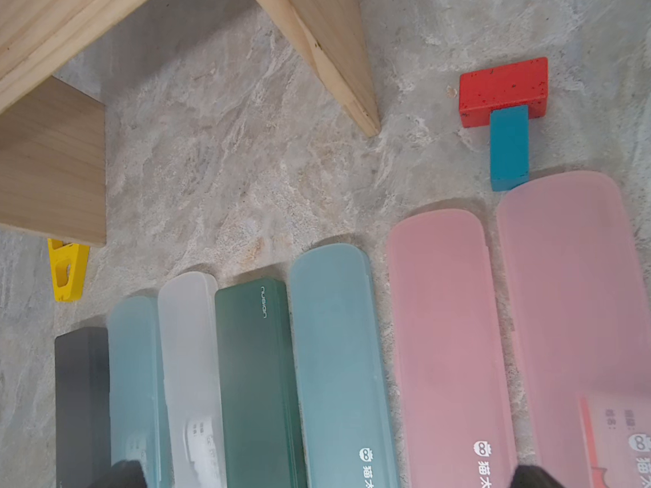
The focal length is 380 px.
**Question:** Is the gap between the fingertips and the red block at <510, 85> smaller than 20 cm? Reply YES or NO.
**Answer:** NO

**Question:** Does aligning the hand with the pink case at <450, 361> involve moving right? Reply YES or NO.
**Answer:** YES

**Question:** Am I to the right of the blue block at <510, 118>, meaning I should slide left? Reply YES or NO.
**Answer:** NO

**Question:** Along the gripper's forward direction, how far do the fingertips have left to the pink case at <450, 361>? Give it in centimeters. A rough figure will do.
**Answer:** Approximately 17 cm.

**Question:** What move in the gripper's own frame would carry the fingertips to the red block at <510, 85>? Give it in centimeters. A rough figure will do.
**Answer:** It's 13 cm right, 7 cm up and 24 cm forward.

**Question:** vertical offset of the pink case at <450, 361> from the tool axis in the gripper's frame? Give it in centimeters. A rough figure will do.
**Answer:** Shift 11 cm down.

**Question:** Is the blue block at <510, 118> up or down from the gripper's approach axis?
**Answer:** Move up.

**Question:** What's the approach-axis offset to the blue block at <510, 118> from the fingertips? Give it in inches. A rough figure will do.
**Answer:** Looks like 9 in.

